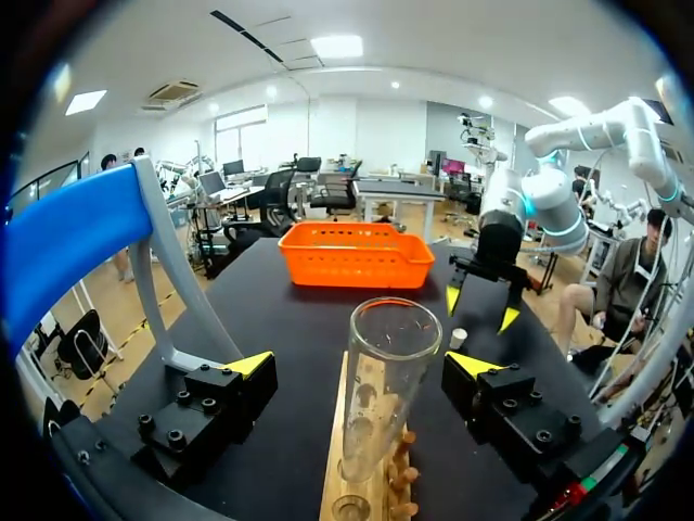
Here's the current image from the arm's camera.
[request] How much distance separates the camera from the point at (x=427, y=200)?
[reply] 68.3 in
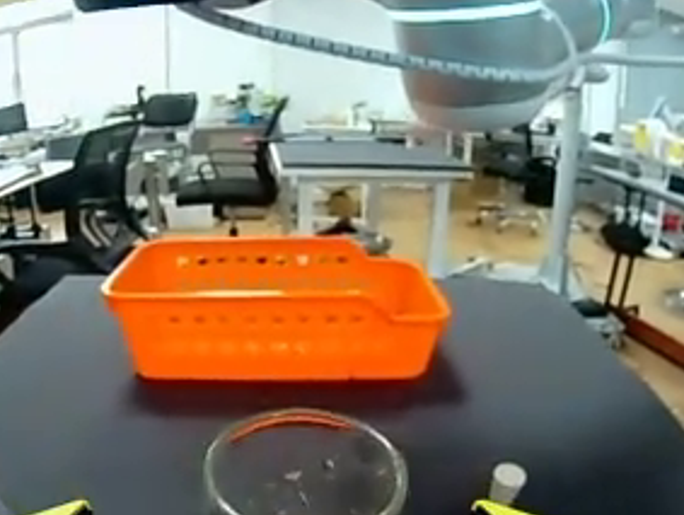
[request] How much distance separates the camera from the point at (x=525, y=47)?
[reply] 11.3 in
